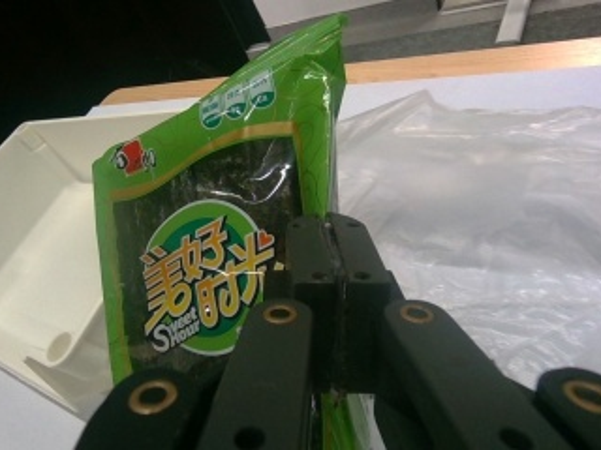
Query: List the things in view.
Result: Green seaweed snack packet, white plastic tray, clear plastic bag, black gripper, table
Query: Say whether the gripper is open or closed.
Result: The gripper looks closed, with its two jaws together.
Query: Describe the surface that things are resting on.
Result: Things are resting on a white tabletop with a wood-coloured edge.
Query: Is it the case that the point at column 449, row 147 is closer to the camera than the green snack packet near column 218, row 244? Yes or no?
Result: no
